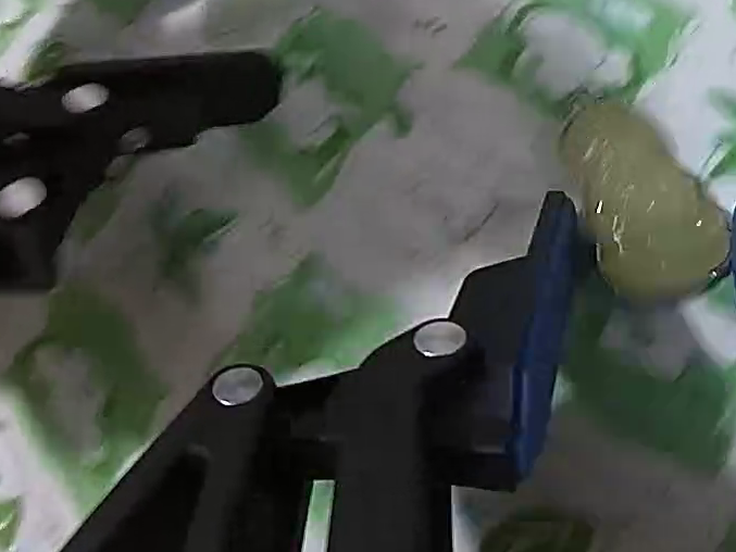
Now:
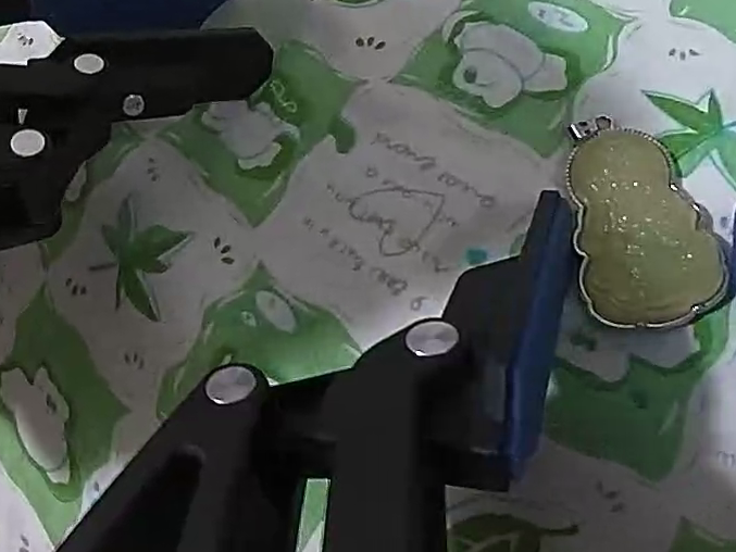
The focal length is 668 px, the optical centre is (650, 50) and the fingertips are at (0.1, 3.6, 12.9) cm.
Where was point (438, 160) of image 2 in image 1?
[498, 150]
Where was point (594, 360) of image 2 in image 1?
[651, 355]
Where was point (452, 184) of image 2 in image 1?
[513, 174]
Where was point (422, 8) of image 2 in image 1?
out of view
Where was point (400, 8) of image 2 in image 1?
out of view
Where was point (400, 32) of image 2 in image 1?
[460, 16]
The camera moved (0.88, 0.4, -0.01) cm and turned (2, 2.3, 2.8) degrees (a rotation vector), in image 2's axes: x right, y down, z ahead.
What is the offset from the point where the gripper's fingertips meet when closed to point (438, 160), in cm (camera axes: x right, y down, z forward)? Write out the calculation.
Same point in image 1: (498, 150)
Lens distortion: too large to triangulate
Depth by eye ≈ 13.5 cm
Right of the camera ≈ -4.5 cm
Down from the camera ≈ 2.3 cm
From the fingertips = (right, down, depth) − fingertips = (-4.5, 2.3, 13.5) − (0.1, 3.6, 12.9) = (-4.6, -1.3, 0.6) cm
If I closed now, would that point be between the fingertips? maybe
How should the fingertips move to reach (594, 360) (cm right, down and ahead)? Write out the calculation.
Same point in image 1: (651, 355)
Lens distortion: too large to triangulate
Depth by eye ≈ 10.9 cm
Right of the camera ≈ -1.0 cm
Down from the camera ≈ 5.5 cm
From the fingertips = (right, down, depth) − fingertips = (-1.0, 5.5, 10.9) − (0.1, 3.6, 12.9) = (-1.1, 1.9, -2.0) cm
If I closed now, would that point be between the fingertips? maybe
